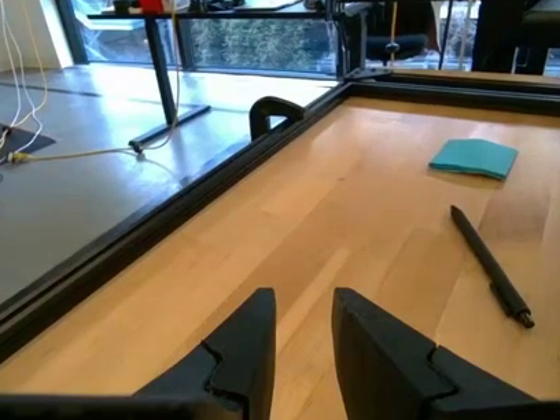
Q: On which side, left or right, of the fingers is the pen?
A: right
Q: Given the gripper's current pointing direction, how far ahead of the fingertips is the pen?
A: 0.203m
